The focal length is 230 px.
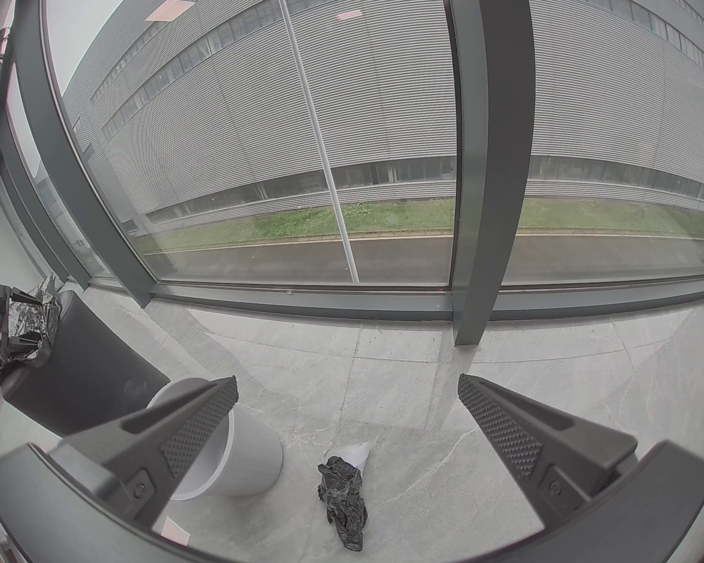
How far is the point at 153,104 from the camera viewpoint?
1.271 ft

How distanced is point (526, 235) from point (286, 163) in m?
0.601

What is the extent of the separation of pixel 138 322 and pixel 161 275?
10.69 inches

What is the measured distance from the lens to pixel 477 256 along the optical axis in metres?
0.364

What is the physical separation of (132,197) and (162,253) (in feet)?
0.942

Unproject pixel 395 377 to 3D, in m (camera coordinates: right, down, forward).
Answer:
(0.107, 0.235, 0.547)

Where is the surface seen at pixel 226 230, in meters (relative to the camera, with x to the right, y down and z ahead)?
(-0.401, -0.159, 0.668)

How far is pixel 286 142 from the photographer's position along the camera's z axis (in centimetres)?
44.3

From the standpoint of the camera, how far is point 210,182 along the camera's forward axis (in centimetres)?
54.7

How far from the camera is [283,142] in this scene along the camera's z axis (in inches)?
17.53

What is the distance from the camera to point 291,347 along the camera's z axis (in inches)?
26.19

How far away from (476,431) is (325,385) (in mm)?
367

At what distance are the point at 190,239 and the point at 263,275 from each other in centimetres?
31.7

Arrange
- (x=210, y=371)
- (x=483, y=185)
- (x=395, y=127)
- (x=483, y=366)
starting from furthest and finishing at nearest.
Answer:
(x=210, y=371), (x=483, y=366), (x=395, y=127), (x=483, y=185)

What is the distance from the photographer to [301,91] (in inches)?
14.16

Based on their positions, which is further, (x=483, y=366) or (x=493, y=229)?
(x=483, y=366)

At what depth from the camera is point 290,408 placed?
21.09 inches

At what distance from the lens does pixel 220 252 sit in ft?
2.460

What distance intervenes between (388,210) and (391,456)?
53.8 centimetres

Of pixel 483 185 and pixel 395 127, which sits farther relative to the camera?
pixel 395 127

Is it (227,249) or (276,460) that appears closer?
(276,460)

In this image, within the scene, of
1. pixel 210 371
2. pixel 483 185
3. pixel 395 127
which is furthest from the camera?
pixel 210 371

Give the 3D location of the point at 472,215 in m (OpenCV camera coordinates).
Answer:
(0.207, -0.109, 0.362)
